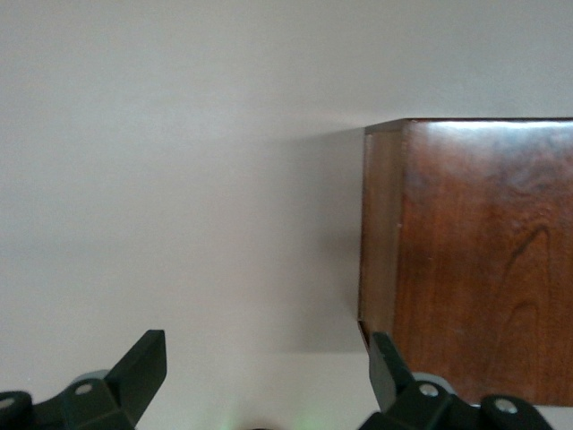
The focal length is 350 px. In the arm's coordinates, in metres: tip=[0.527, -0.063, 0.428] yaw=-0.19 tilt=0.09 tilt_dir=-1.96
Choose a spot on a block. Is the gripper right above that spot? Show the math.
Block: at (466, 259)
Spot straight below the gripper: (287, 210)
Offset right in the picture ≈ 0.203 m
Offset up in the picture ≈ -0.025 m
Picture right, in the arm's axes = (cos(yaw), sin(yaw)) = (cos(-0.19), sin(-0.19)) = (0.982, -0.189)
Picture up, in the arm's axes = (-sin(yaw), cos(yaw)) = (0.189, 0.982)
Move = offset right × picture right + offset up × picture up = 0.203 × (0.982, -0.189) + (-0.025) × (0.189, 0.982) = (0.195, -0.063) m
Target = tip + move = (0.527, -0.063) + (0.195, -0.063) = (0.722, -0.126) m
Length of the move = √(0.195² + (-0.063)²) = 0.205 m
Lined up (within 0.02 m)? 0.205 ≥ 0.02, so no
